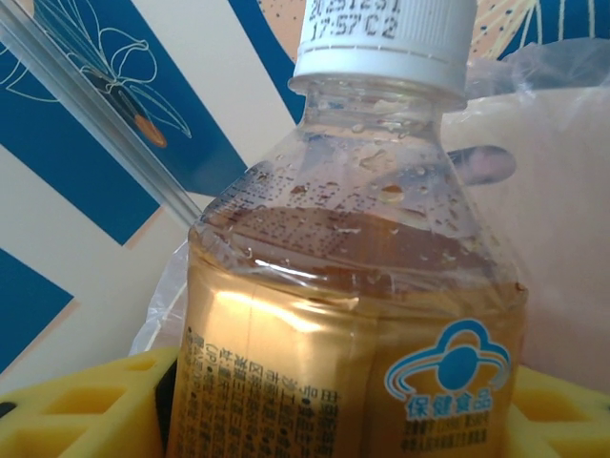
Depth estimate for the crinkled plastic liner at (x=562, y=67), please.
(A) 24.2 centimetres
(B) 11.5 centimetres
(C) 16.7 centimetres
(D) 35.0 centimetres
C
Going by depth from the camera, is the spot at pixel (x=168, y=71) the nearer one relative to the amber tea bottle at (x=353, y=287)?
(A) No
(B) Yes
A
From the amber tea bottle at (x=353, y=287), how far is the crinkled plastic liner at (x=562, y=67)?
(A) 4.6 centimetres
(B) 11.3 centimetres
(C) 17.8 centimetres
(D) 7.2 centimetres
C
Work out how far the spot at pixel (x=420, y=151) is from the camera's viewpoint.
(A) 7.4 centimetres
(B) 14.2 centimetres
A
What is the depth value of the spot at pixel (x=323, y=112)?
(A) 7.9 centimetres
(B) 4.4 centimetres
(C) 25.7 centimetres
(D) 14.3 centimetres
A
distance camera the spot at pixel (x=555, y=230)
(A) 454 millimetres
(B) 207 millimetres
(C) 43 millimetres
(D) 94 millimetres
B
